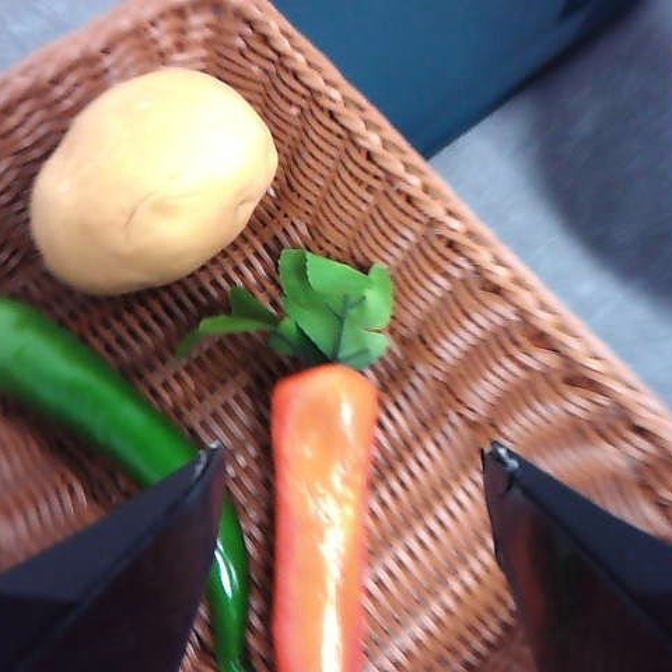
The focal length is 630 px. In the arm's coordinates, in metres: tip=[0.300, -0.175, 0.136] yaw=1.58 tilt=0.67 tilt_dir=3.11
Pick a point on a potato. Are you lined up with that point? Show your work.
Potato: at (164, 167)
Spot straight below the gripper: (346, 498)
Gap right in the image ≈ -0.061 m
Gap up in the image ≈ 0.102 m
Image right, in the arm's axes = (cos(yaw), sin(yaw)) = (cos(1.58), sin(1.58)) = (-0.009, 1.000)
Image up, in the arm's axes = (-sin(yaw), cos(yaw)) = (-1.000, -0.009)
Move = gap right · image right + gap up · image up = -0.061 · (-0.009, 1.000) + 0.102 · (-1.000, -0.009) = (-0.101, -0.062) m
Goal = tip + move = (0.300, -0.175) + (-0.101, -0.062) = (0.199, -0.237) m
Distance to move = √((-0.101)² + (-0.062)²) = 0.119 m
Lined up (within 0.02 m)? 0.119 ≥ 0.02, so no
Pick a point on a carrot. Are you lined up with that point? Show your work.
Carrot: at (338, 307)
Spot straight below the gripper: (346, 498)
Gap right in the image ≈ -0.004 m
Gap up in the image ≈ 0.065 m
Image right, in the arm's axes = (cos(yaw), sin(yaw)) = (cos(1.58), sin(1.58)) = (-0.009, 1.000)
Image up, in the arm's axes = (-sin(yaw), cos(yaw)) = (-1.000, -0.009)
Move = gap right · image right + gap up · image up = -0.004 · (-0.009, 1.000) + 0.065 · (-1.000, -0.009) = (-0.065, -0.005) m
Goal = tip + move = (0.300, -0.175) + (-0.065, -0.005) = (0.235, -0.180) m
Distance to move = √((-0.065)² + (-0.005)²) = 0.065 m
Lined up (within 0.02 m)? 0.065 ≥ 0.02, so no
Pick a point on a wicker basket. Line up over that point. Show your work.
Wicker basket: at (490, 360)
Spot straight below the gripper: (346, 498)
Gap right in the image ≈ 0.052 m
Gap up in the image ≈ 0.048 m
Image right, in the arm's axes = (cos(yaw), sin(yaw)) = (cos(1.58), sin(1.58)) = (-0.009, 1.000)
Image up, in the arm's axes = (-sin(yaw), cos(yaw)) = (-1.000, -0.009)
Move = gap right · image right + gap up · image up = 0.052 · (-0.009, 1.000) + 0.048 · (-1.000, -0.009) = (-0.048, 0.052) m
Goal = tip + move = (0.300, -0.175) + (-0.048, 0.052) = (0.252, -0.123) m
Distance to move = √((-0.048)² + 0.052²) = 0.071 m
Lined up to begin with (within 0.02 m)? 0.071 ≥ 0.02, so no
